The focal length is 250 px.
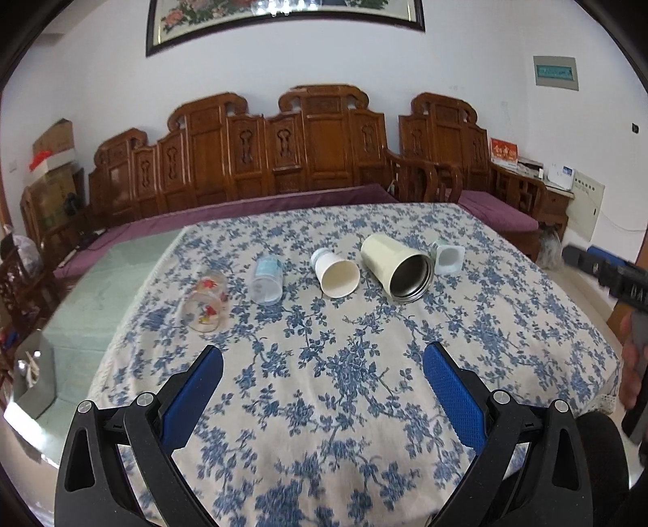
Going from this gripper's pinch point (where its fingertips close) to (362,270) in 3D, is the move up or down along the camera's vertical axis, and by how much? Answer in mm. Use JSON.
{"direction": "up", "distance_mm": 44}

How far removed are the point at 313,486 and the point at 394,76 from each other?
5.880ft

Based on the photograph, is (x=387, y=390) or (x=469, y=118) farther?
(x=469, y=118)

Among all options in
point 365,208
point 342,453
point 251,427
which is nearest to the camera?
point 342,453

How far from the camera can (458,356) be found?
0.306 metres

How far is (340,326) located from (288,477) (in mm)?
233

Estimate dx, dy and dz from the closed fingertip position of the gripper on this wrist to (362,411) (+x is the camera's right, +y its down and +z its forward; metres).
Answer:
(0.045, 0.124, 0.127)

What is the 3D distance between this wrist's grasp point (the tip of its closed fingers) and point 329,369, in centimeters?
20.1

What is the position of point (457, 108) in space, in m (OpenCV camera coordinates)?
(0.893, -1.114, 1.212)

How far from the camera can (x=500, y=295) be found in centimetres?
40.6

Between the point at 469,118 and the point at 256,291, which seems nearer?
the point at 256,291

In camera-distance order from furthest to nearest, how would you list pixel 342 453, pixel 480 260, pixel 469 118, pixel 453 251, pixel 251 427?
pixel 469 118 → pixel 480 260 → pixel 453 251 → pixel 251 427 → pixel 342 453

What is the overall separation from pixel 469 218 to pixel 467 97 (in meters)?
1.253

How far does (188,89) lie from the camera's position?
3.415ft

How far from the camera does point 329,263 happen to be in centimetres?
40.4

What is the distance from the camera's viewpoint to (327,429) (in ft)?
0.791

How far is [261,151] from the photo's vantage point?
1.268m

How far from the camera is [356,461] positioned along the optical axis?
8.13 inches

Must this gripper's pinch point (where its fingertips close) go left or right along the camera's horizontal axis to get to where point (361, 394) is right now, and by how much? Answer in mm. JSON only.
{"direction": "right", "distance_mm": 46}

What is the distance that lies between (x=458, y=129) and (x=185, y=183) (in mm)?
1784

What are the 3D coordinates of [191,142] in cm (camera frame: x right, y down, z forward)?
(-79.6, -79.5, 118.7)

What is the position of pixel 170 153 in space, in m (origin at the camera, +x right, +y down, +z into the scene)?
(-0.947, -0.756, 1.189)

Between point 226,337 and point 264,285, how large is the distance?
106 millimetres

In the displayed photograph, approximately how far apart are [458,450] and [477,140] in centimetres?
182.9

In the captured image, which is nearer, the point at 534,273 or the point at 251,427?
the point at 251,427

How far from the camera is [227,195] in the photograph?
4.342 ft

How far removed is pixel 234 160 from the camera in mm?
1265
